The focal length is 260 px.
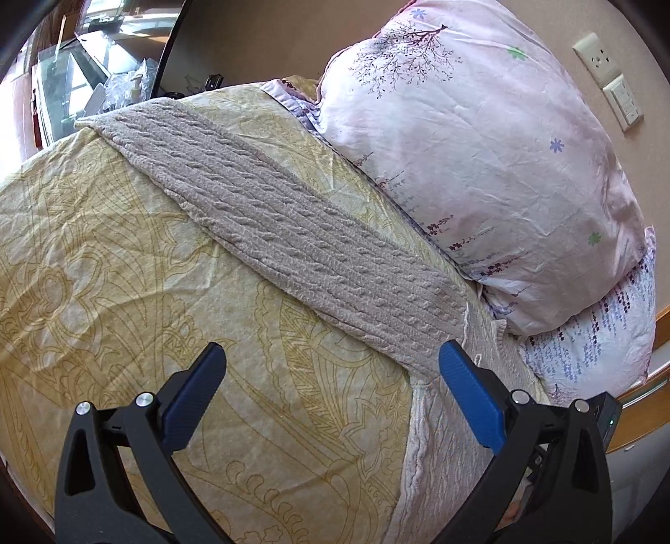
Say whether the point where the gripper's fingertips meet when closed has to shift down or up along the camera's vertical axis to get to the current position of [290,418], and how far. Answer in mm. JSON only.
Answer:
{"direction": "down", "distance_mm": 47}

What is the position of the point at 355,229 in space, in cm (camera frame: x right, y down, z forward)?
(2.0, -4.1, 23.5)

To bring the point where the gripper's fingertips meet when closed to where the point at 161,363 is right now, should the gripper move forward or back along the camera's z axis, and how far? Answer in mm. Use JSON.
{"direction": "back", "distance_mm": 30}

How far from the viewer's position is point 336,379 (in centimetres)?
15.6

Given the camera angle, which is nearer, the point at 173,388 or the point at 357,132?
the point at 173,388

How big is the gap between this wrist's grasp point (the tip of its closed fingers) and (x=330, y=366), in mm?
38

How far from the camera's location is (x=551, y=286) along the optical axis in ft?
0.87

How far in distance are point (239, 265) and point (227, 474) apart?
4.87 inches

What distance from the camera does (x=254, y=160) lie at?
19.8 cm

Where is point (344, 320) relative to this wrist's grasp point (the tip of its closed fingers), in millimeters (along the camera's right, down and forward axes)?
(7, -4, 38)

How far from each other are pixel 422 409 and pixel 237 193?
217mm

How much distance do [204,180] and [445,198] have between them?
0.773 ft

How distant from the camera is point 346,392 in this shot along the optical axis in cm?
15.5

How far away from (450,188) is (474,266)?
0.12 metres

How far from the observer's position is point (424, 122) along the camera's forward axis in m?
0.22

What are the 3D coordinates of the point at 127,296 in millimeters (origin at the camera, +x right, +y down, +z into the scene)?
(-108, 12, 103)

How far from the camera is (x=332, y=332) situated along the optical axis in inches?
6.80

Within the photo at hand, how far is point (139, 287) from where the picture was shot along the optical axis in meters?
0.11

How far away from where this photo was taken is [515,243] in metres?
0.25

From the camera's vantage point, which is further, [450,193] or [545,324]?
[545,324]

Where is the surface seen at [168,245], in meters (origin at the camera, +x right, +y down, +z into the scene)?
(-0.098, -0.017, 0.130)

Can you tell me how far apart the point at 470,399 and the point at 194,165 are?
0.703 ft

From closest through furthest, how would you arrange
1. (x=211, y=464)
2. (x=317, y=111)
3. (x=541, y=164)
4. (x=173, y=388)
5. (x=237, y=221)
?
(x=173, y=388), (x=211, y=464), (x=237, y=221), (x=541, y=164), (x=317, y=111)

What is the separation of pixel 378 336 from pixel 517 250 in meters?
0.22

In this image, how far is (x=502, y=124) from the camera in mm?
189

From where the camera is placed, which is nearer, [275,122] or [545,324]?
[275,122]

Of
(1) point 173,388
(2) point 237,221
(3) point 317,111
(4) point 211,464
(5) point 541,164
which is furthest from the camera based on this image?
(3) point 317,111
